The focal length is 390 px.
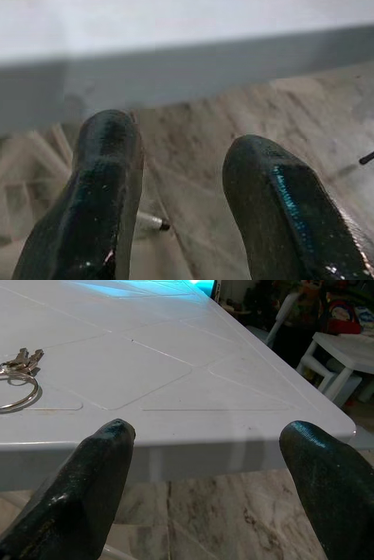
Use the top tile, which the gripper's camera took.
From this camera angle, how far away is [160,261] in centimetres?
89.2

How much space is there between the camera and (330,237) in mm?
63

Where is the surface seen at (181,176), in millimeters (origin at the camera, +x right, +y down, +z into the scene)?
(-17, 97, 1039)

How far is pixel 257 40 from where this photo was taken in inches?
8.97

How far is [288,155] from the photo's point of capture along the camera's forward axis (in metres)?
0.09

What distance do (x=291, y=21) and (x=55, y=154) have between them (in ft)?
1.49

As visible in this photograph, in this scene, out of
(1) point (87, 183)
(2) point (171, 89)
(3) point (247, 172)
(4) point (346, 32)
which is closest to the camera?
(1) point (87, 183)

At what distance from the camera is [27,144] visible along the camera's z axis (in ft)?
1.82

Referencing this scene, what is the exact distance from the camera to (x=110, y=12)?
0.613ft

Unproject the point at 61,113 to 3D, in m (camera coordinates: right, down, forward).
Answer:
(-0.060, -0.013, 0.179)

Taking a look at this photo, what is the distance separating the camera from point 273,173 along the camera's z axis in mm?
76

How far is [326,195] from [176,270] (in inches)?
34.47

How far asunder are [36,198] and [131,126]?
0.85 meters

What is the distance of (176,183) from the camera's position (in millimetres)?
1020

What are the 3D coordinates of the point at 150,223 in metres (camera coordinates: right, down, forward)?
(-0.088, 0.196, 0.909)

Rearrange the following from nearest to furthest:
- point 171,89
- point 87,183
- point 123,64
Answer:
point 87,183 → point 123,64 → point 171,89

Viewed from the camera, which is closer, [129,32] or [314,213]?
[314,213]

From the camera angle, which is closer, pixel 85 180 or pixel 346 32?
pixel 85 180

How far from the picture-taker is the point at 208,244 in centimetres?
96.1

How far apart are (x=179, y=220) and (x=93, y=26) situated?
0.83 meters

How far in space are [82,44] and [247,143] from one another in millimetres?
103

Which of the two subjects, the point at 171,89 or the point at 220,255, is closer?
the point at 171,89

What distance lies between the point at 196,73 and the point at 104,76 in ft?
0.19
